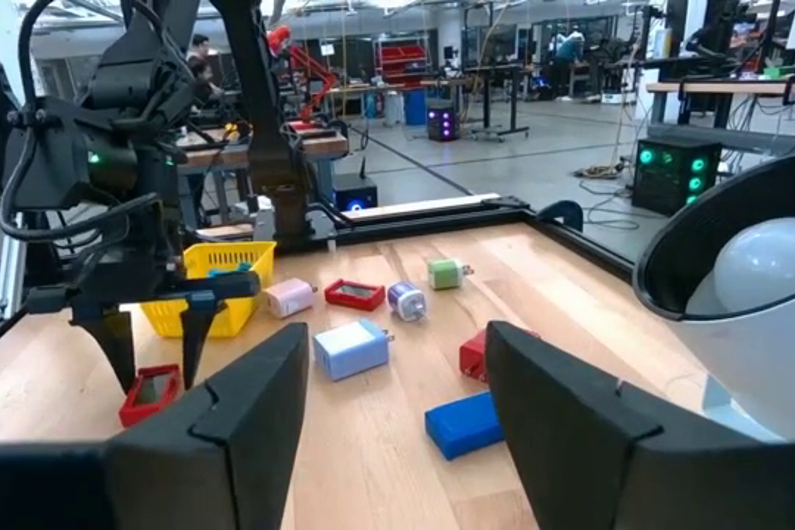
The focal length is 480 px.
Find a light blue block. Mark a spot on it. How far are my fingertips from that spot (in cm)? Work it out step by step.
Where the fingertips would meet: at (403, 343), depth ≈ 10.9 cm
Light blue block: at (351, 346), depth ≈ 41.1 cm
Forward = object depth − fingertip depth = 41.1 − 10.9 = 30.2 cm
Right of the fingertips ≈ -1.6 cm
Down from the fingertips ≈ 5.4 cm
Total distance = √(forward² + right² + down²) = √(30.2² + (-1.6)² + 5.4²) = 30.7 cm
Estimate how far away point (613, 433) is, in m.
0.062
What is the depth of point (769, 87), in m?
2.593
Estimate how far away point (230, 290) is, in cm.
38.7
